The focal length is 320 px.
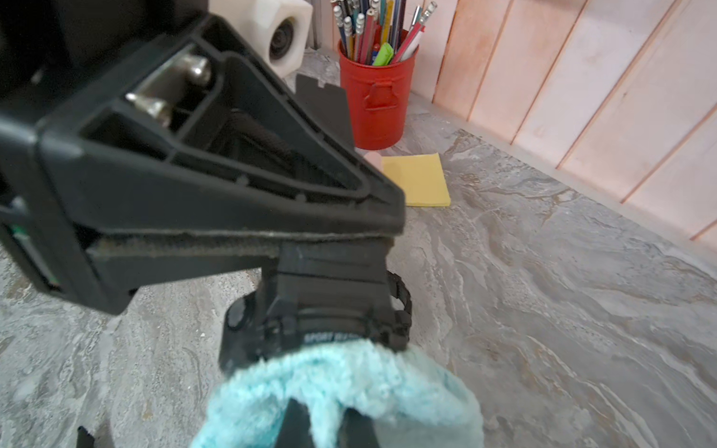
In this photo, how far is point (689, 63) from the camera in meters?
0.327

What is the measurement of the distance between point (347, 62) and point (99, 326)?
37.2cm

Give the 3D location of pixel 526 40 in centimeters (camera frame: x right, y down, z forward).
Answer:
(20.5, -21.3, 40.6)

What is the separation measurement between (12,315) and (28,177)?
0.392m

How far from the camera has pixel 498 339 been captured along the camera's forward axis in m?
0.305

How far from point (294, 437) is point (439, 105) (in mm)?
546

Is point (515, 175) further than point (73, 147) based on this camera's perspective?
Yes

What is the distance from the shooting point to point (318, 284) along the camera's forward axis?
82 millimetres

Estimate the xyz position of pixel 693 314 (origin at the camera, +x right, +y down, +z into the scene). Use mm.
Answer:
(300, 75, 325)

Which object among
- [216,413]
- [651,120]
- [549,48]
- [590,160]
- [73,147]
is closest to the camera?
[73,147]

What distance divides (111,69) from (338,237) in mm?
64

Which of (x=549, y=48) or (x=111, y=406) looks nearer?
(x=111, y=406)

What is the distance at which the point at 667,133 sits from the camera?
14.35 inches

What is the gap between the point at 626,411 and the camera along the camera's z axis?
0.278 m

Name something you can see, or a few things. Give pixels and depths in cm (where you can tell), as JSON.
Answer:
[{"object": "red cup", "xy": [376, 90], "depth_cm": 37.6}, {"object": "watch", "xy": [314, 321], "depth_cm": 7.8}, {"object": "cloth", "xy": [408, 400]}]

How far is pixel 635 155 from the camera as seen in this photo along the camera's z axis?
15.49 inches

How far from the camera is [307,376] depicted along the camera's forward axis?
75mm

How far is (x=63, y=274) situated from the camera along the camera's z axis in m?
0.076
